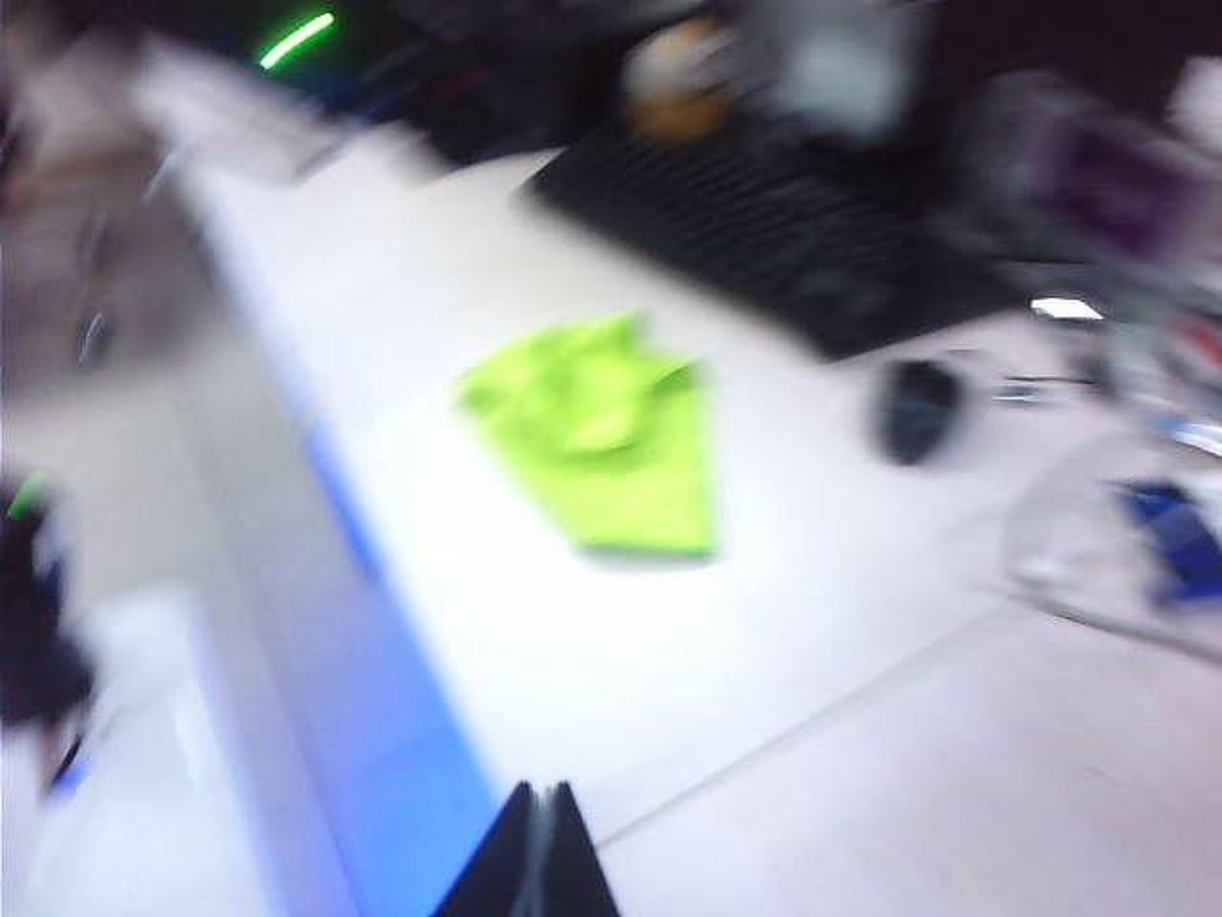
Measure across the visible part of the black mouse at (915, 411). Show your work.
Actual size ≈ 5.0 cm
Opposite edges: (881, 403), (953, 422)
Apparent size = √((953 − 881)² + (422 − 403)²) = 74 px
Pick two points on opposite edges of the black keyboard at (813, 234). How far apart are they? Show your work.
Actual size ≈ 39.1 cm
Opposite edges: (611, 124), (966, 319)
Apparent size = √((966 − 611)² + (319 − 124)²) = 405 px
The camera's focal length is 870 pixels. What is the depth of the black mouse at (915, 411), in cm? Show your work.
Depth = focal length × actual size ÷ apparent size = 870 × 5.0 ÷ 74 = 58.8 cm
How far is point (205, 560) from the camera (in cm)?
148.6
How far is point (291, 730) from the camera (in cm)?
128.2
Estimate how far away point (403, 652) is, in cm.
137.0
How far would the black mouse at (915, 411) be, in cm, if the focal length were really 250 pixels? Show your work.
Depth = focal length × actual size ÷ apparent size = 250 × 5.0 ÷ 74 = 16.9 cm
